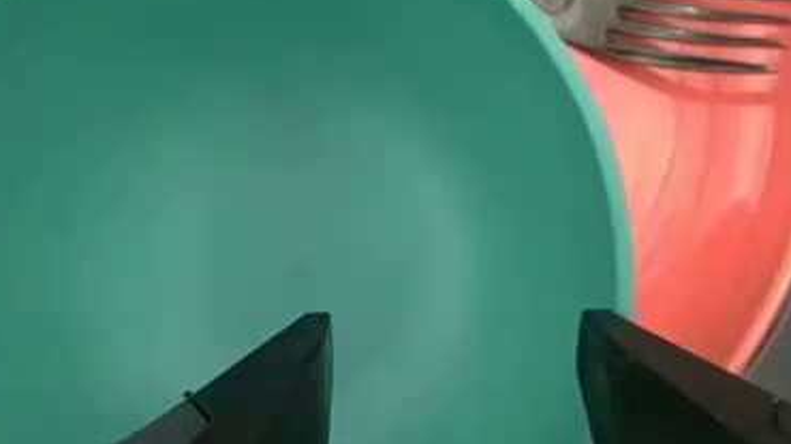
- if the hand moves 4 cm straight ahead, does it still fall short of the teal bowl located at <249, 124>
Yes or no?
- Yes.
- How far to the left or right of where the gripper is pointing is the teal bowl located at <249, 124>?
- Something like 4.6 cm left.
